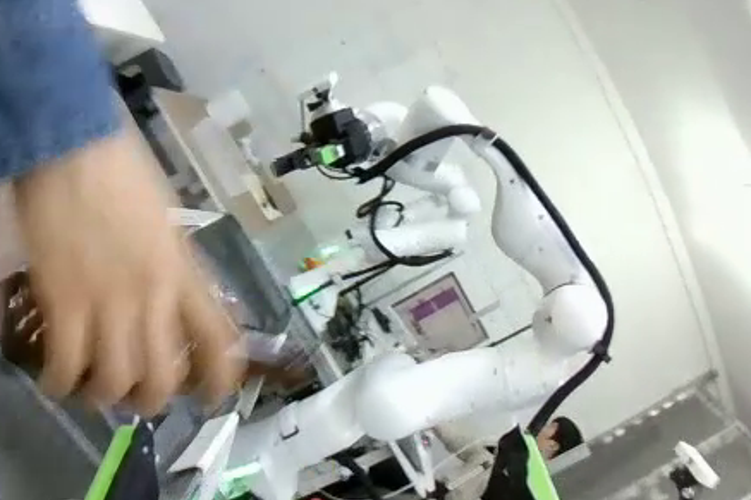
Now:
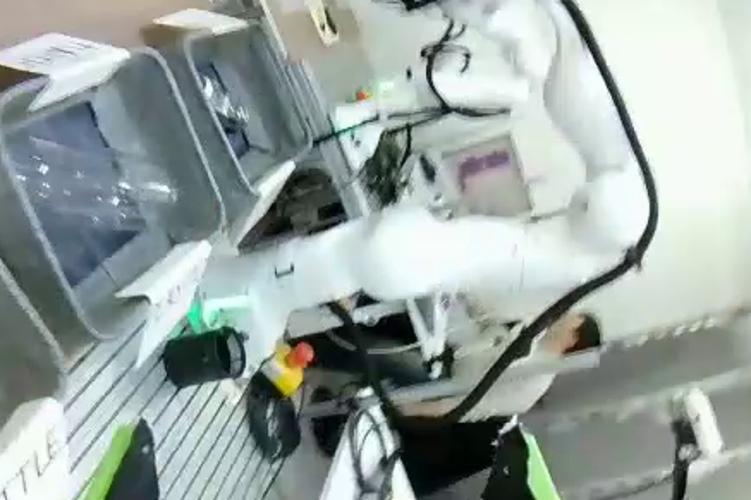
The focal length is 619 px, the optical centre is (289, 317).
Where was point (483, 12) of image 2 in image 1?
[426, 170]
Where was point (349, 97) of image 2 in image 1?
[299, 266]
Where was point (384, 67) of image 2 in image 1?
[323, 233]
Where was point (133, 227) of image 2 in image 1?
[163, 411]
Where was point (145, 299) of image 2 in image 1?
[196, 470]
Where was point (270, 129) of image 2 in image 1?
[254, 308]
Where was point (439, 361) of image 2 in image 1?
[433, 497]
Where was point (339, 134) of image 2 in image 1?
[298, 302]
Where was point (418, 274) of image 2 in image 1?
[415, 408]
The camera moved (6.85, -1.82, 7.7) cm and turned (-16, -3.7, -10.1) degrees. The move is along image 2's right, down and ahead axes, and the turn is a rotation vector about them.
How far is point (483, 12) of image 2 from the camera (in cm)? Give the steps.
Same point in image 1: (426, 170)
Lens distortion: too large to triangulate
Depth by eye ~ 80.0 cm
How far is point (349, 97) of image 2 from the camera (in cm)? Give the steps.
Same point in image 1: (299, 266)
Lens distortion: too large to triangulate
Depth by eye ~ 224.1 cm
